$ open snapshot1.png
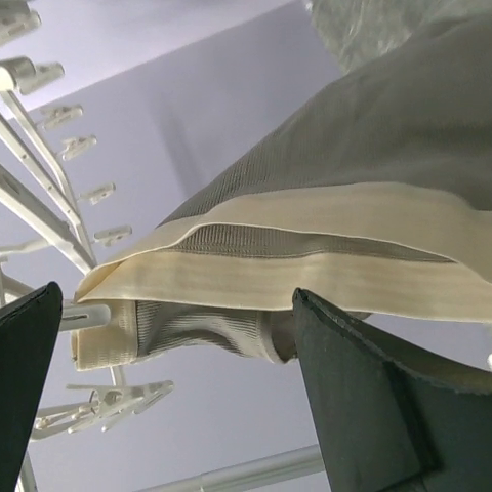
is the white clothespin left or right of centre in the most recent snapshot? left
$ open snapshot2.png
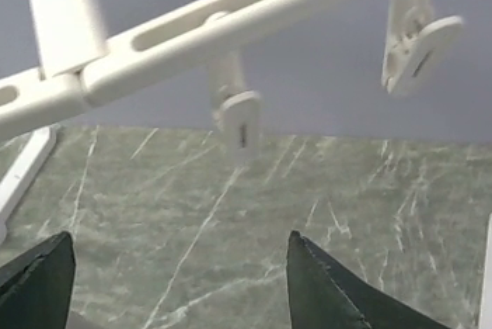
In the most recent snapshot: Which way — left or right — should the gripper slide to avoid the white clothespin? left
